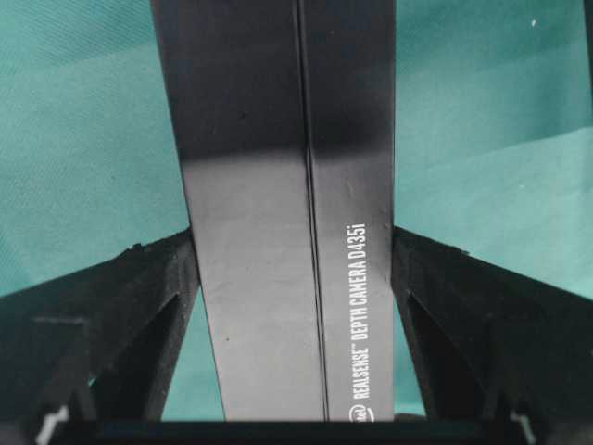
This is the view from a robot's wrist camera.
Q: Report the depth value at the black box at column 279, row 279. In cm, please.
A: Roughly 15.2 centimeters.
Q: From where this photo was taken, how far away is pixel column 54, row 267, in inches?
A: Roughly 10.4 inches from the viewpoint.
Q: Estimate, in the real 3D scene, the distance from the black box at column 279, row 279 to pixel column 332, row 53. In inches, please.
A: I get 2.3 inches.
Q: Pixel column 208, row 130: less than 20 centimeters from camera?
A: Yes
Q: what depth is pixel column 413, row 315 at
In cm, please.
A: I'd estimate 14.0 centimeters.
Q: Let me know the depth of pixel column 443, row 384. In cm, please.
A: I'd estimate 12.6 centimeters.
